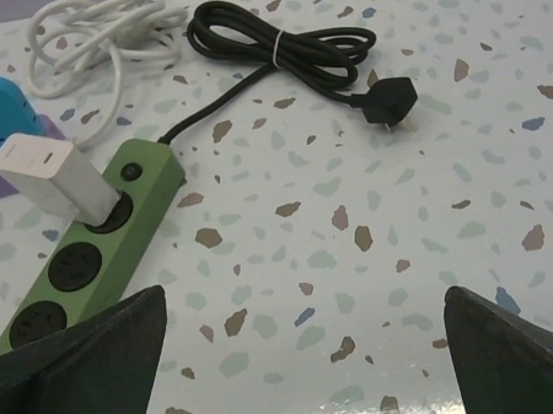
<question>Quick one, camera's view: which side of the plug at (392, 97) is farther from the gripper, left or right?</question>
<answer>right</answer>
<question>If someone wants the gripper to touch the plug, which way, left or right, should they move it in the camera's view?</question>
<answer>right</answer>
